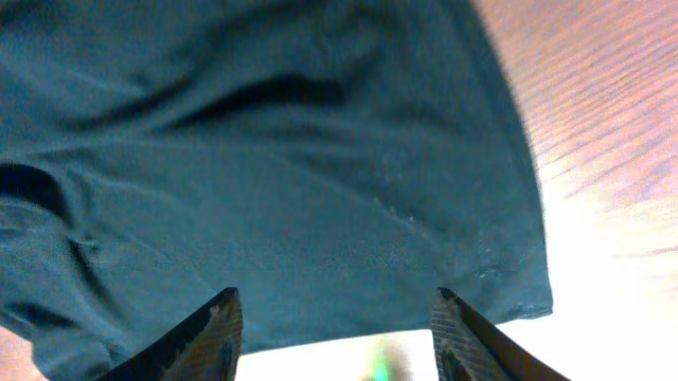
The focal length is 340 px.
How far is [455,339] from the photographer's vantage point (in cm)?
7.8

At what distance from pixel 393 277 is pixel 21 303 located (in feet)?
1.31

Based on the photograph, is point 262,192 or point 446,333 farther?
point 262,192

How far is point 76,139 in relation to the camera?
23.4 cm

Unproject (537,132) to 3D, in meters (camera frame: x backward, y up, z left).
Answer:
(-0.187, 0.031, -0.110)

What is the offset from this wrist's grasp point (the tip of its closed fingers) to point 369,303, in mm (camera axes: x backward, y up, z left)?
(-190, -60, -28)

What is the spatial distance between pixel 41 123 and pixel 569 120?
327mm

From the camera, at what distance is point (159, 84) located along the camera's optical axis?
0.665 feet

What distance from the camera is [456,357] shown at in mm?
79

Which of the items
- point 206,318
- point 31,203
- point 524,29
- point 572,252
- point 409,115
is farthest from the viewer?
point 31,203

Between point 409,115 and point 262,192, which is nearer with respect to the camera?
point 409,115

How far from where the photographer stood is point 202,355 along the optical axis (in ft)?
0.23

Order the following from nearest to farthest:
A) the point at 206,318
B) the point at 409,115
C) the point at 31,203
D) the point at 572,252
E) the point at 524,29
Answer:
the point at 206,318 < the point at 524,29 < the point at 409,115 < the point at 572,252 < the point at 31,203

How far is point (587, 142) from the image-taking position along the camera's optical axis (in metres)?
0.19

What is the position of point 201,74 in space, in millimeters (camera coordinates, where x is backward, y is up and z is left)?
(-196, 65, 77)

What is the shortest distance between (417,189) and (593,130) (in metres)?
0.10

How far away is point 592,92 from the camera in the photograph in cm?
17.2

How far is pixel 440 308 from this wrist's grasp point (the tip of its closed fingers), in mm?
28

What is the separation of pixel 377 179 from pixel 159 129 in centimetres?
14.4

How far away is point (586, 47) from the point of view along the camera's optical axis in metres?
0.16

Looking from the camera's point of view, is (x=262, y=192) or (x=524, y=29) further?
(x=262, y=192)

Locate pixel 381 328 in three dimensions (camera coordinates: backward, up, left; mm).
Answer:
(-301, -123, -40)

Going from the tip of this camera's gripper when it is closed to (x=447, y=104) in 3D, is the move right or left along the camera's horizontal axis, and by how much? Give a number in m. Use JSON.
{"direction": "right", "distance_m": 0.061}

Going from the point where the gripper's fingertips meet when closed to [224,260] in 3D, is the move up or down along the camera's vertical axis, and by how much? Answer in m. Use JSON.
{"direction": "down", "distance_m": 0.024}

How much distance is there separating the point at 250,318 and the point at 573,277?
0.27 meters

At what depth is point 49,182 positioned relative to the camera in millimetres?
259

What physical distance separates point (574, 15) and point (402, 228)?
0.15 meters
